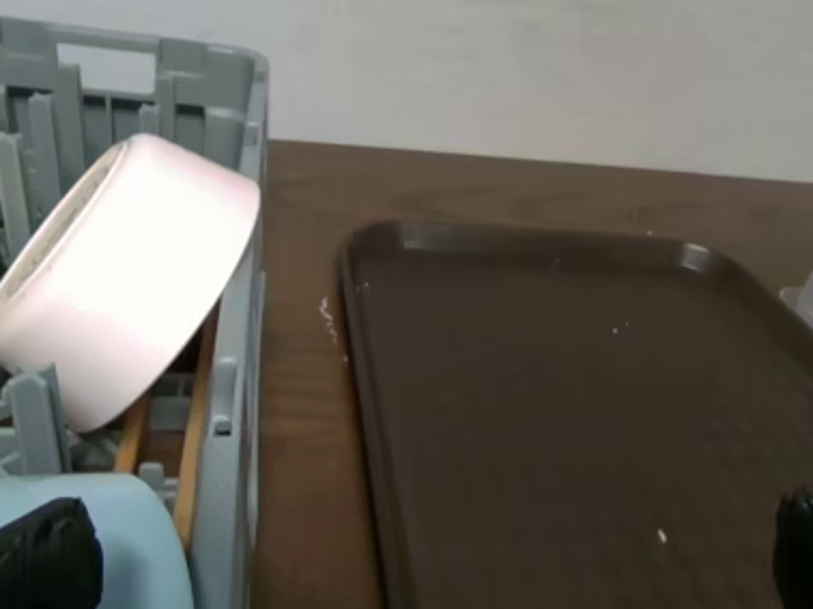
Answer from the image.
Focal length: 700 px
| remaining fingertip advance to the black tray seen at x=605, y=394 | 24.3 cm |
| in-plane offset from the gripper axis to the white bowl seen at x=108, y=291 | 10.4 cm left, then 3.0 cm down |
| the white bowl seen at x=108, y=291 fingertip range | 17.3 cm |
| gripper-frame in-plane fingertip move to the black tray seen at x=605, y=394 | 9.7 cm right, then 14.7 cm down |
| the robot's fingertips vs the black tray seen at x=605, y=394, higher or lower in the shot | lower |
